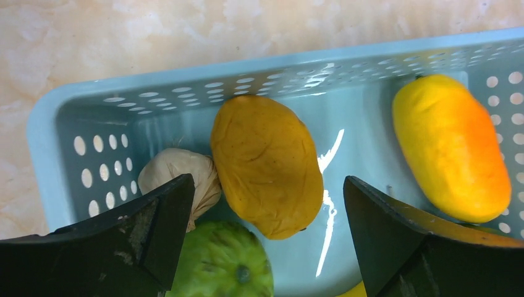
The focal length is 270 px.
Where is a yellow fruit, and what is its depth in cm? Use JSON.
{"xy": [262, 145], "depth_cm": 14.5}
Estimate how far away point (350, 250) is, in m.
0.218
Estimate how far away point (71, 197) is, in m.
0.109
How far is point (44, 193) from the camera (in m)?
0.106
